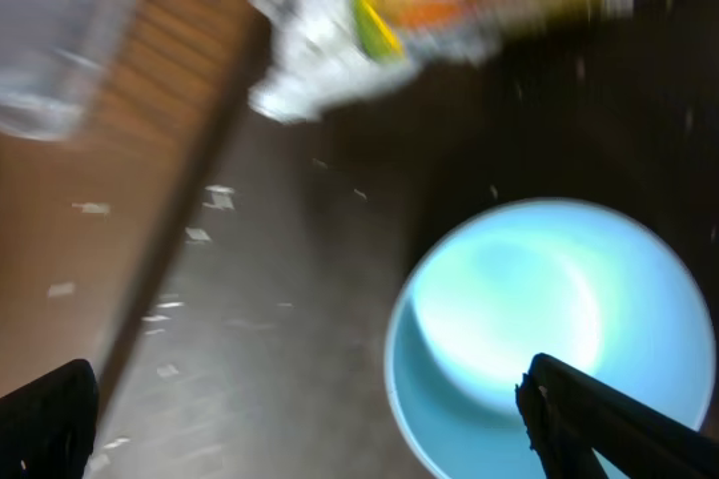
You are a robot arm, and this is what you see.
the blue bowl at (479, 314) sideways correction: 8.6 centimeters to the right
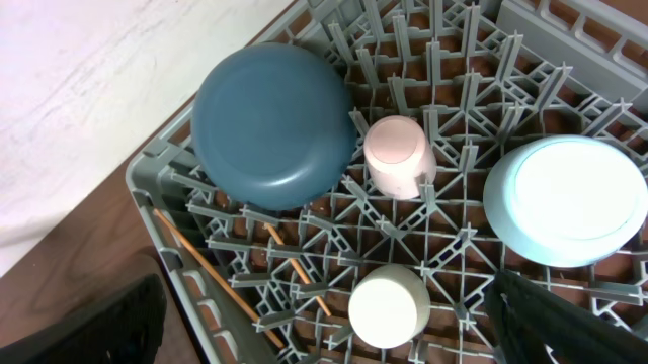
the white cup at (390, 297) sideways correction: 5.7 centimeters to the right
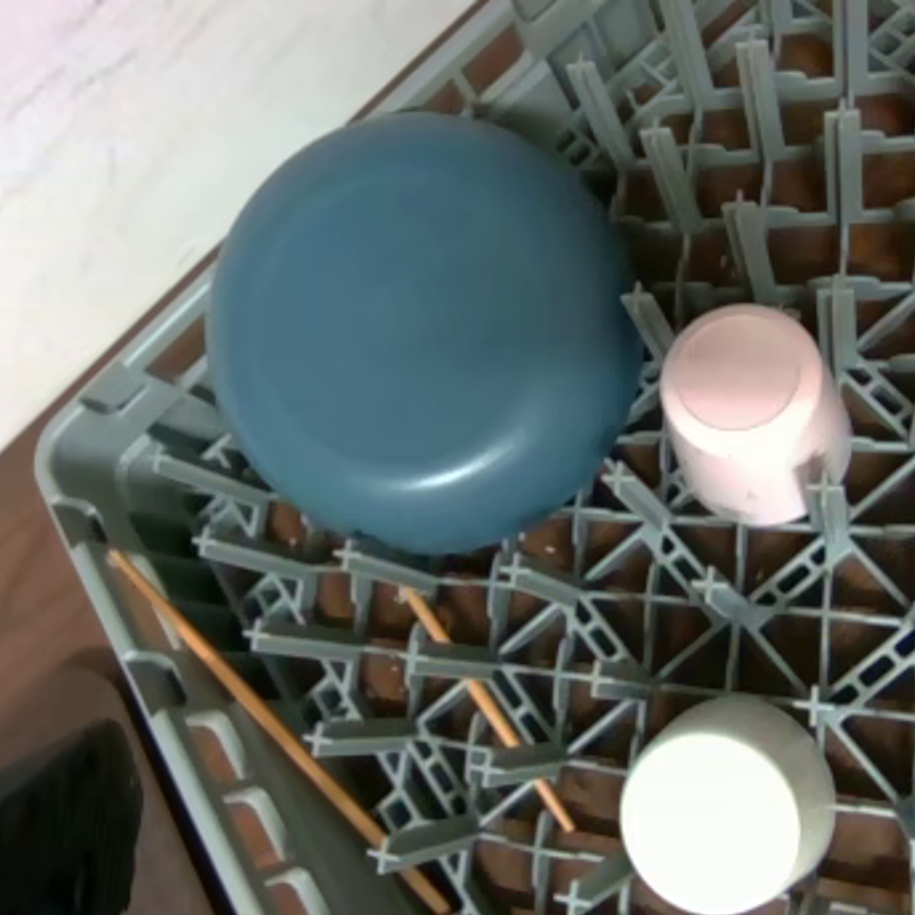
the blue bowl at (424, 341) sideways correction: 5.2 centimeters to the left
